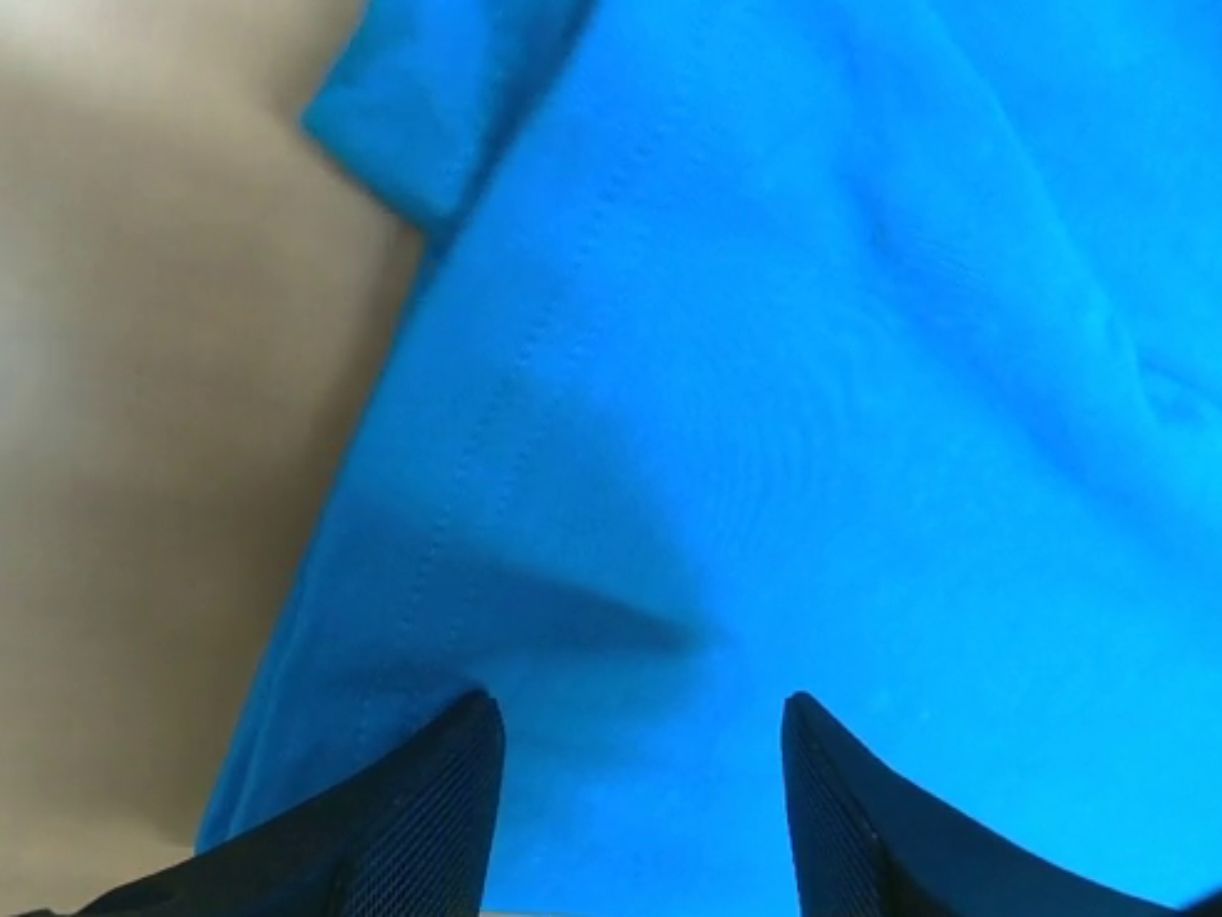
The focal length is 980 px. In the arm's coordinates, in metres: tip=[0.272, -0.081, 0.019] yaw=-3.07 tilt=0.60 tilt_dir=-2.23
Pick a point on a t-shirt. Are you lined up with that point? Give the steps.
T-shirt: pixel (917, 356)
Spot straight below the gripper: (613, 669)
Error right in the image ~ 0.052 m
Error up in the image ~ 0.045 m
Image right, in the arm's axes = (cos(yaw), sin(yaw)) = (cos(-3.07), sin(-3.07)) = (-0.997, -0.072)
Image up, in the arm's axes = (-sin(yaw), cos(yaw)) = (0.072, -0.997)
Move = error right * image right + error up * image up = 0.052 * (-0.997, -0.072) + 0.045 * (0.072, -0.997) = (-0.049, -0.049) m
New position = tip + move = (0.272, -0.081) + (-0.049, -0.049) = (0.223, -0.130) m
Distance to move = sqrt((-0.049)**2 + (-0.049)**2) = 0.069 m
Lined up (within 0.02 m)? 0.069 >= 0.02, so no
